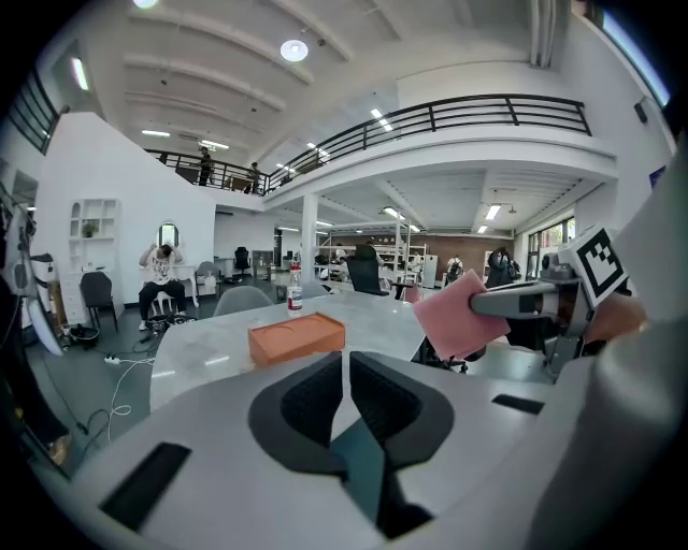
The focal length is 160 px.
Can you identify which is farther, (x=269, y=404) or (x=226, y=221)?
(x=226, y=221)

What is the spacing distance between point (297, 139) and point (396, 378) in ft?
17.84

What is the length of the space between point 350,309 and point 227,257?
523.2 centimetres

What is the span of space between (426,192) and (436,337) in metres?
4.17

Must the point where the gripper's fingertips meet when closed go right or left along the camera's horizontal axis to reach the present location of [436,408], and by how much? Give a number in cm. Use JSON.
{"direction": "right", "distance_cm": 2.7}

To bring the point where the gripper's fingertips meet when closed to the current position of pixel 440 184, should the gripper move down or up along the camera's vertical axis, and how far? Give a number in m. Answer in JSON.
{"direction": "up", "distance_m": 1.954}

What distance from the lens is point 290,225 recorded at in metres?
5.59

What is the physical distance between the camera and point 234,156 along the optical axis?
13.376 ft

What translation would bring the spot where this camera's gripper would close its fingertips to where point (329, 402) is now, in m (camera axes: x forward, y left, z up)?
(-0.024, 0.017, -0.027)

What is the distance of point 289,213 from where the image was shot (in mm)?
5229

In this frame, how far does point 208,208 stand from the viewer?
254.1 cm

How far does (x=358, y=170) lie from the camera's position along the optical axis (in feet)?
8.39

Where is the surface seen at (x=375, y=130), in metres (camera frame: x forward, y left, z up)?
(2.467, -0.604, 2.753)

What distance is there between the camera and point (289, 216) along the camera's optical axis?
5313mm

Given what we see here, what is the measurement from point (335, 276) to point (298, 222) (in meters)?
2.72

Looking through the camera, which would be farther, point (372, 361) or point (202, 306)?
point (202, 306)

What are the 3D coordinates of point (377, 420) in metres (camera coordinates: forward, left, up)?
(0.077, -0.020, -0.087)

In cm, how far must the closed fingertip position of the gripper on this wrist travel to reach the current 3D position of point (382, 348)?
43.4

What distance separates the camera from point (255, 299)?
0.90 meters

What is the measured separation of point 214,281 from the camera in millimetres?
2523

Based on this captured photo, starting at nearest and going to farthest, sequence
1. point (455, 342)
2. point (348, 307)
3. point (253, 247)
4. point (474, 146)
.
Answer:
point (455, 342), point (348, 307), point (474, 146), point (253, 247)

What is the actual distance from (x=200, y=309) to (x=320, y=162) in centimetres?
385.8

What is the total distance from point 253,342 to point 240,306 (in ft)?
1.89

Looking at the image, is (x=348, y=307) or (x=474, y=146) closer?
(x=348, y=307)

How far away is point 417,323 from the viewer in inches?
26.88

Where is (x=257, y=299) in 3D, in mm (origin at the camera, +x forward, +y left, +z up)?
(905, 520, -148)

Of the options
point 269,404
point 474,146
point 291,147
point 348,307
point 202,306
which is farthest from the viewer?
point 291,147
